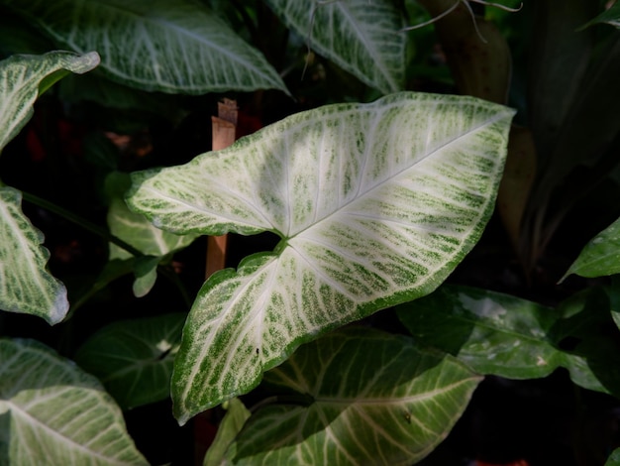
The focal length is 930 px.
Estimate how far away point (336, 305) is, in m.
0.477
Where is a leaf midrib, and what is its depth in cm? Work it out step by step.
Position in the image: (394, 174)
Edge pixels: (283, 238), (503, 113)
Span in the image = sqrt((503 - 283)**2 + (238 - 113)**2) = 253 px
Real span ~ 13.5 cm
Distance from the camera = focal length * real span / span in the image = 930 * 13.5 / 253 = 49.6 cm
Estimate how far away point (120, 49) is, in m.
0.622
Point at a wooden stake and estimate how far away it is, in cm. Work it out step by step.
Position in the image: (215, 260)
Edge pixels: (200, 465), (227, 99)
Span in the image = sqrt((227 - 200)**2 + (465 - 99)**2) = 367 px
Real span ~ 21.6 cm
Distance from the camera = focal length * real span / span in the image = 930 * 21.6 / 367 = 54.7 cm
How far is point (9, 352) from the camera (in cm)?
55.6
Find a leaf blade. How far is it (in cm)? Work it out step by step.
Position in the image: (326, 224)
Edge pixels: (174, 370), (510, 111)
Span in the image = sqrt((510 - 174)**2 + (370 - 111)**2) = 424 px
Real span ~ 22.5 cm
Distance from the camera = focal length * real span / span in the image = 930 * 22.5 / 424 = 49.4 cm
